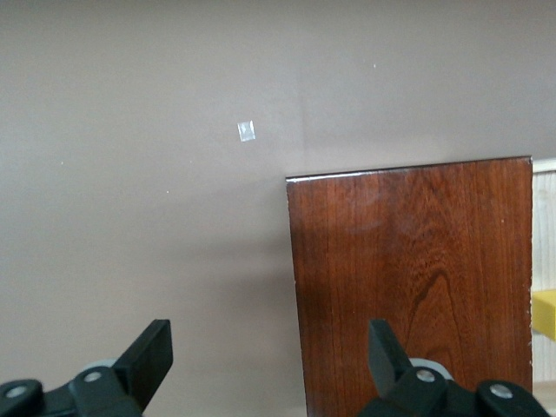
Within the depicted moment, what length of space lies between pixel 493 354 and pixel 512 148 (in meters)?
0.345

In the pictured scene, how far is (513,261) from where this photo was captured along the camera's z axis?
35.6cm

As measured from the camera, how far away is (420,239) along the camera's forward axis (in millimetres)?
354

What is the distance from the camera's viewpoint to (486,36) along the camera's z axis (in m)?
0.525

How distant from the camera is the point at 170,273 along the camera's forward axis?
58.0 centimetres

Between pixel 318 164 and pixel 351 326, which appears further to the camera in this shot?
pixel 318 164

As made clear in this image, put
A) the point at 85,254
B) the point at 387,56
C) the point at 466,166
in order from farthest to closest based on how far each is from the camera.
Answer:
the point at 85,254 → the point at 387,56 → the point at 466,166

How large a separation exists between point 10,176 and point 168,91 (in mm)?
306

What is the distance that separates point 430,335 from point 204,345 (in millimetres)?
389

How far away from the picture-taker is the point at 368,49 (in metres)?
0.531

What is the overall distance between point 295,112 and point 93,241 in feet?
1.337

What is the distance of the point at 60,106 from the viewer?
54.7 centimetres

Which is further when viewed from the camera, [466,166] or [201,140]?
[201,140]

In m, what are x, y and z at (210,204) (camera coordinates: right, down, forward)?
(-0.117, -0.013, 0.564)

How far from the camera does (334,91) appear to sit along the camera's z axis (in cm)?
53.9

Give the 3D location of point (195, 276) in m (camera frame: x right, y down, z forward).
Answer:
(-0.146, 0.111, 0.580)

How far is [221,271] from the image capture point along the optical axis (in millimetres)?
578

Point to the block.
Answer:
(544,314)
